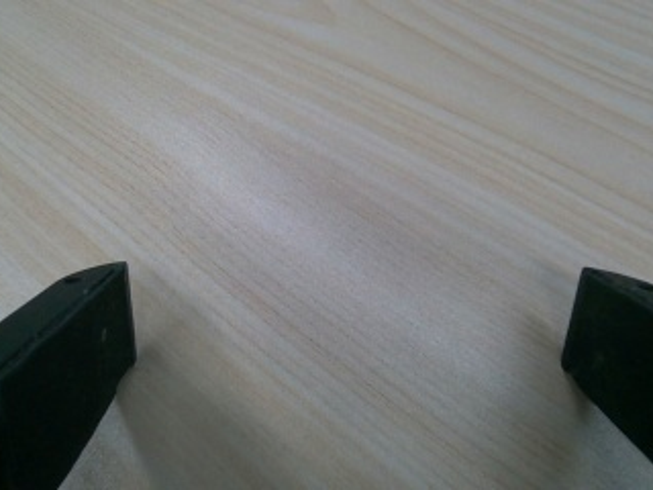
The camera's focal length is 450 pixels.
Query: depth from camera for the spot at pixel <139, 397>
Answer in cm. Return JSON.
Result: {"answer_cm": 9.1}
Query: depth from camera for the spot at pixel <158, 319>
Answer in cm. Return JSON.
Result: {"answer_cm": 9.8}
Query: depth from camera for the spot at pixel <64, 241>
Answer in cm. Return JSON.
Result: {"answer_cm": 10.6}
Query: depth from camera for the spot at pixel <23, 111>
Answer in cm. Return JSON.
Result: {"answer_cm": 12.3}
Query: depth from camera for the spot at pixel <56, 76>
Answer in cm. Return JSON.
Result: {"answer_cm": 13.0}
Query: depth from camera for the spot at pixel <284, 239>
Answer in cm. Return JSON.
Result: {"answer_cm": 10.9}
